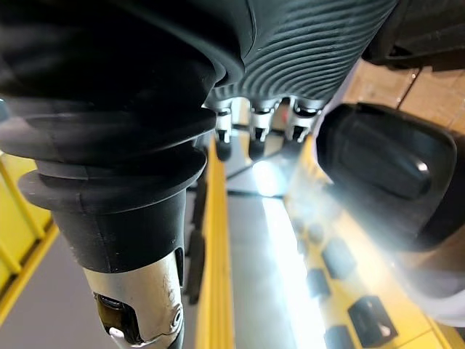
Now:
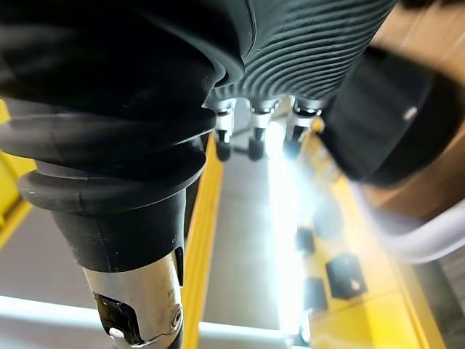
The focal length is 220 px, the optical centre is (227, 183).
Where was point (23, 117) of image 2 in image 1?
on the gripper
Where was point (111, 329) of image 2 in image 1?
on the gripper
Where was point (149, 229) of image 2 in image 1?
on the gripper
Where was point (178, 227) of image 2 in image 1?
on the gripper
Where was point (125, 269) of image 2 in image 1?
on the gripper
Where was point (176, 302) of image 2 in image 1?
on the gripper
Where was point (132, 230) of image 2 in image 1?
on the gripper
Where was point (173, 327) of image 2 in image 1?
on the gripper
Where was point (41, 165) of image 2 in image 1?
on the gripper
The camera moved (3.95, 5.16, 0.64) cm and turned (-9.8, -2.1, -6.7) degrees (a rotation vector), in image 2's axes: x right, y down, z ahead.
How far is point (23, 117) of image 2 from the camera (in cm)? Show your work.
Match in image 1: it moves with the camera, so can't triangulate
Estimated depth ≈ 5.1 cm
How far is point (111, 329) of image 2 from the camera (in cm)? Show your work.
Match in image 1: it moves with the camera, so can't triangulate
Estimated depth ≈ 8.5 cm
